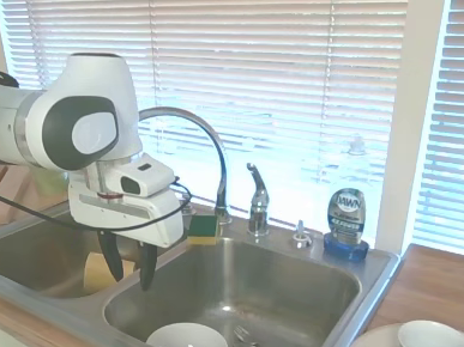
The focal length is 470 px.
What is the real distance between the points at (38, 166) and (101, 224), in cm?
17.2
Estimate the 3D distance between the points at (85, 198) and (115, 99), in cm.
18.4
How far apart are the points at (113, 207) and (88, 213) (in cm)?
6.0
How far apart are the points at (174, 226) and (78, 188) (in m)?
0.17
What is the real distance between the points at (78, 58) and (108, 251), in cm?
29.8
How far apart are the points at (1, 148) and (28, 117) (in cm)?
6.5
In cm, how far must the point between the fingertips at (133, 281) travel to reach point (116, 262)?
4.2
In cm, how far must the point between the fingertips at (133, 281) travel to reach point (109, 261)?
5.0
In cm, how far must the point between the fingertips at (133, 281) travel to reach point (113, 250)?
6.0
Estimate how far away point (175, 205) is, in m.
0.65
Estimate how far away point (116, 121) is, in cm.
57.5
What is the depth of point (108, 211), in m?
0.69
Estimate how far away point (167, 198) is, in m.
0.64
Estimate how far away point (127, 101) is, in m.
0.60
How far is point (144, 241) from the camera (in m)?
0.67
